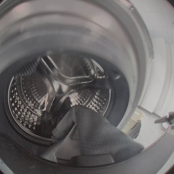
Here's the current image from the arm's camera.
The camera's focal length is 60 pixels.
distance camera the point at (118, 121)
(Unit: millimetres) approximately 156 millimetres
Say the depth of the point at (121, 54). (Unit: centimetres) approximately 6.7 centimetres
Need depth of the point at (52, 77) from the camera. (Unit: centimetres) approximately 27.4 centimetres
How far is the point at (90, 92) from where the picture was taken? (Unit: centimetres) approximately 44.5 centimetres
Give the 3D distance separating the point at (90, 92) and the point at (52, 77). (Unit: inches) approximately 10.9 inches
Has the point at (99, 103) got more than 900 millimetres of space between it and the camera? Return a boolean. false
